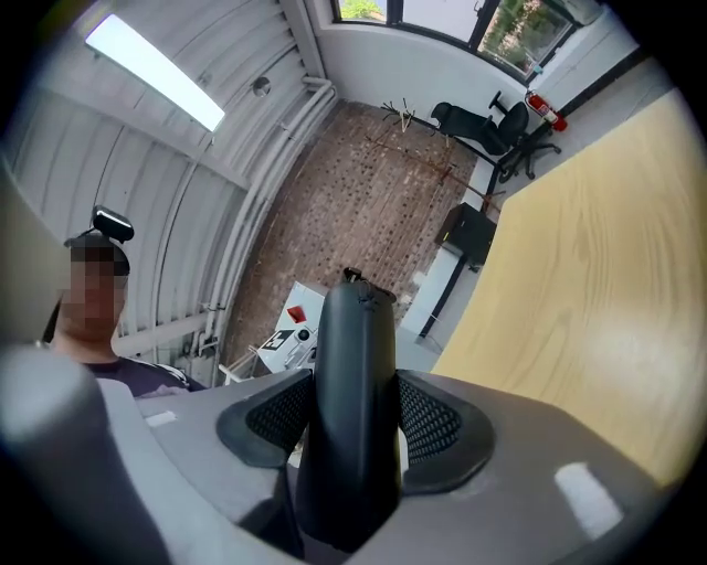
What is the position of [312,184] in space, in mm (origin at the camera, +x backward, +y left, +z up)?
(-1881, 538, 1287)

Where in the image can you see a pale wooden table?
(597, 288)

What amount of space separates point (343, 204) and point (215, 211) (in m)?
1.532

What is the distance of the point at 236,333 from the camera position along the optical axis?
218.5cm

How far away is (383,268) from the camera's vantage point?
1.922 metres

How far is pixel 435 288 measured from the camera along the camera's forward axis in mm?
1867

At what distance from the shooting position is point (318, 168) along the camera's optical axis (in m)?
1.850

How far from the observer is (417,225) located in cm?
183.2

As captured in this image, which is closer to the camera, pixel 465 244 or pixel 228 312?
pixel 465 244

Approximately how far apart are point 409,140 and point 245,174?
2.129 meters

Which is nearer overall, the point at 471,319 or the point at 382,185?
the point at 471,319

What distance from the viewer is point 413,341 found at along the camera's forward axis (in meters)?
1.441

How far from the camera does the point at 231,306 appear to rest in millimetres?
2054

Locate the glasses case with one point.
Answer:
[356, 332]

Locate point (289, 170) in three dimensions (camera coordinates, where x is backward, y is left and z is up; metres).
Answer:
(-1.878, 0.862, 1.550)

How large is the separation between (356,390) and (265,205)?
2.318 meters

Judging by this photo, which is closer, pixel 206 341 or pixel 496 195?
pixel 496 195

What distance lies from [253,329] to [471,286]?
278.6 centimetres

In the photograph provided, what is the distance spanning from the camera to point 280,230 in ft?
6.486
